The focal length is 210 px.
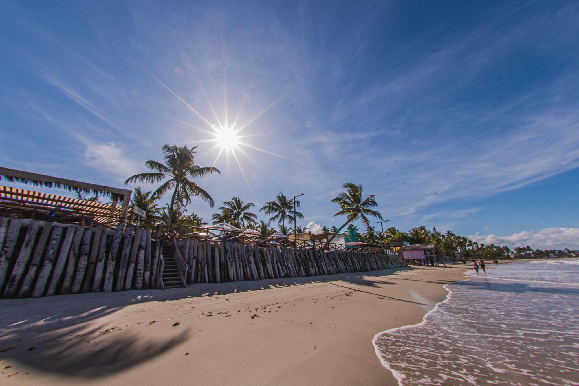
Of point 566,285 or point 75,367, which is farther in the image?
point 566,285

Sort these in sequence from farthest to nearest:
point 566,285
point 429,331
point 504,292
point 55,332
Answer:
point 566,285
point 504,292
point 429,331
point 55,332

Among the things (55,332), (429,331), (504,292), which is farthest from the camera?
(504,292)

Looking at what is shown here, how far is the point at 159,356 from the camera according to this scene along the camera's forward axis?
314 cm

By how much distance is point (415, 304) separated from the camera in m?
8.19

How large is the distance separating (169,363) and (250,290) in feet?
23.4

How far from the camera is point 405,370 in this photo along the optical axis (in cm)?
322

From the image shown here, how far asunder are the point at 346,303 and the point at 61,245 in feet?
35.2

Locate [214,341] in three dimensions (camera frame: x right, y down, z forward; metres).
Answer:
(-1.35, 2.68, 3.74)

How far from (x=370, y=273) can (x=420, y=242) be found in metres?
53.1

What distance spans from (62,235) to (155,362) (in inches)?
329

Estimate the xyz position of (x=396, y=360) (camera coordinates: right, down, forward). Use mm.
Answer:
(1828, 2854, 3545)

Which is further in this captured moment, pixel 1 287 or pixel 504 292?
pixel 504 292

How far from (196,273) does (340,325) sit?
8.56 metres

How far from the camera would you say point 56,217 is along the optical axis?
1045 centimetres

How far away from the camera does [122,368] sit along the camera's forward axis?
276 centimetres

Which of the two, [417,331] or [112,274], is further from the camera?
[112,274]

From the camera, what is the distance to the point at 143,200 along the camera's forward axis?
956 inches

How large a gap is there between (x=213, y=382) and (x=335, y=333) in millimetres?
2846

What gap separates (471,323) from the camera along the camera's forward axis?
19.1 feet

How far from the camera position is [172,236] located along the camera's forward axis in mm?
12086

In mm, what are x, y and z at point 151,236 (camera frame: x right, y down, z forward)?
(-7506, 2368, 11312)

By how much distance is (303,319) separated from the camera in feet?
17.8
